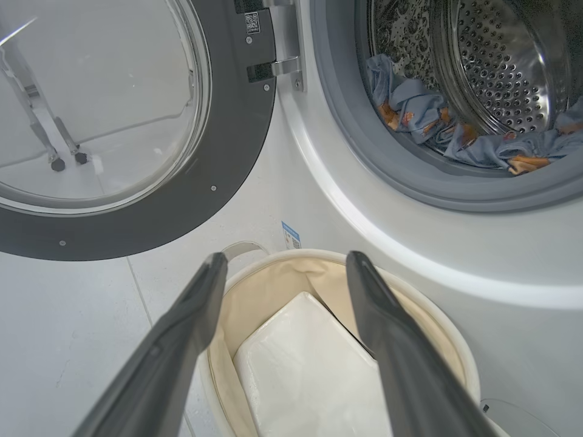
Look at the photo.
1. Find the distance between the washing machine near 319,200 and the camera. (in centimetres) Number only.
45.4
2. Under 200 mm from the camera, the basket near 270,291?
No.
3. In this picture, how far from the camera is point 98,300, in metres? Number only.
0.694
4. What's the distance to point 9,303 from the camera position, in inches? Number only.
27.3
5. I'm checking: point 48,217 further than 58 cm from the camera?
No.
